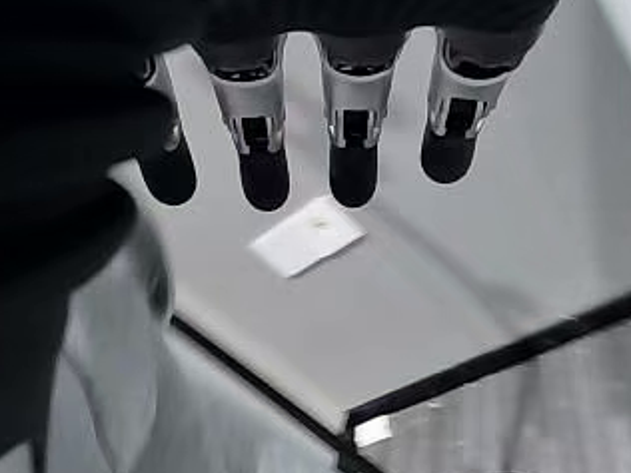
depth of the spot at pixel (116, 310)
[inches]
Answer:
From the viewpoint of this photo, the spot at pixel (116, 310) is 6.3 in away.
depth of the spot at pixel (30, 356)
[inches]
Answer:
From the viewpoint of this photo, the spot at pixel (30, 356) is 2.9 in away.
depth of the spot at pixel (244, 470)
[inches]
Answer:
From the viewpoint of this photo, the spot at pixel (244, 470) is 7.2 in away.
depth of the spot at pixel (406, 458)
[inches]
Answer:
From the viewpoint of this photo, the spot at pixel (406, 458) is 41.1 in away.
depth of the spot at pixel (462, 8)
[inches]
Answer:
From the viewpoint of this photo, the spot at pixel (462, 8) is 3.2 in away.
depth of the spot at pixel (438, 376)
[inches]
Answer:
From the viewpoint of this photo, the spot at pixel (438, 376) is 45.8 in away.
